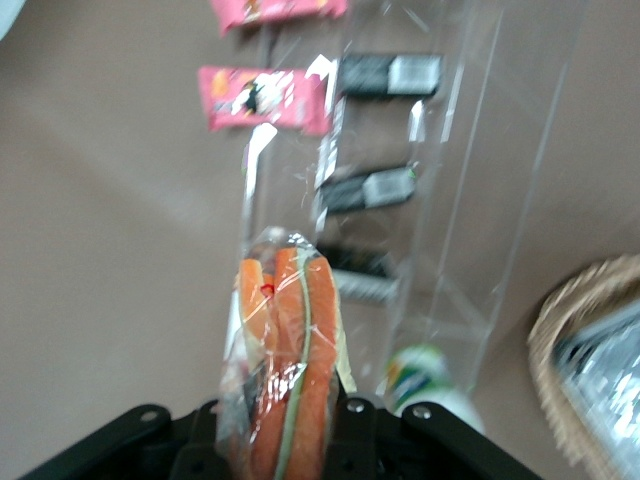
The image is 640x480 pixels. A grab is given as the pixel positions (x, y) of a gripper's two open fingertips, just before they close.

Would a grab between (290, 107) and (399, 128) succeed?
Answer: No

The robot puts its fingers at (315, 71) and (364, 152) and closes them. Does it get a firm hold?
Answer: No

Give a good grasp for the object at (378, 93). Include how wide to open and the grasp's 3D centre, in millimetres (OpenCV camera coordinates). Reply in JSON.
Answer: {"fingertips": [[382, 117], [384, 47]], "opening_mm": 53, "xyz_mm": [47, -125, 306]}

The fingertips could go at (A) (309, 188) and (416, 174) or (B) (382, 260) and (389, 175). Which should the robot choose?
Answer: A

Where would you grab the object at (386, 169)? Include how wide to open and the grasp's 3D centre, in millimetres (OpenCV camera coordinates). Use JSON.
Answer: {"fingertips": [[358, 156], [368, 217]], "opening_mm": 52, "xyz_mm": [33, -45, 325]}

